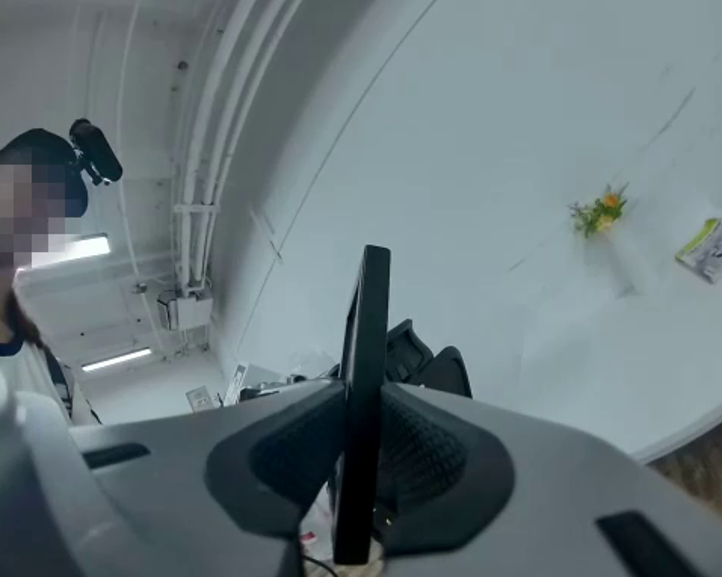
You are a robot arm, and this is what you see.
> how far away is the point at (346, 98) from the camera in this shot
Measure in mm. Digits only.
1032
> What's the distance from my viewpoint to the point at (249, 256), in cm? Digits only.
212.5
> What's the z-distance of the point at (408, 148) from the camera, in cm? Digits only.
90.7
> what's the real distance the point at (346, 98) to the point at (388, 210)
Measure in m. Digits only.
0.720
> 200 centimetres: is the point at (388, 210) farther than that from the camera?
no
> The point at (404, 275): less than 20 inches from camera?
no
